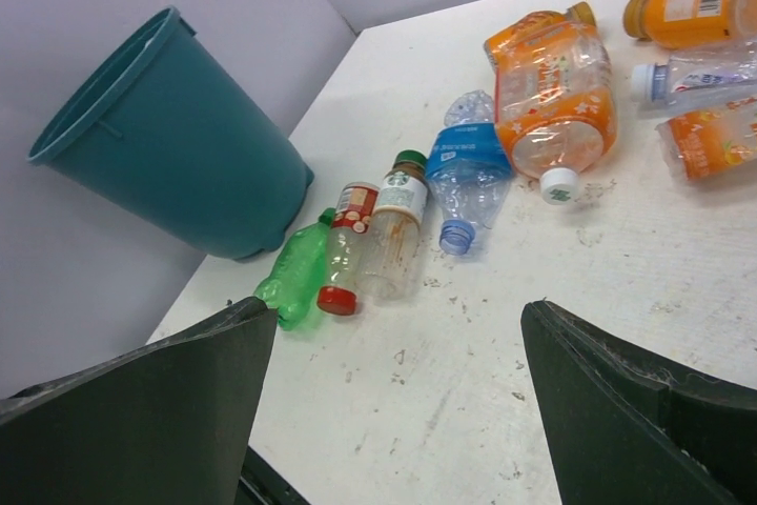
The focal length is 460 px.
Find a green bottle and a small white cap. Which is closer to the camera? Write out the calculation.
Green bottle: at (286, 289), depth ~ 48.7 cm
Small white cap: at (558, 181), depth ~ 36.8 cm
Comparison: 36.8 < 48.7
Answer: small white cap
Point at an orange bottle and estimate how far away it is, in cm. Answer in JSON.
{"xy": [682, 23], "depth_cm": 39.7}
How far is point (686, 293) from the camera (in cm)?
31.8
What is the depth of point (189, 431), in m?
0.092
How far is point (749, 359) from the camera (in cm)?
27.7
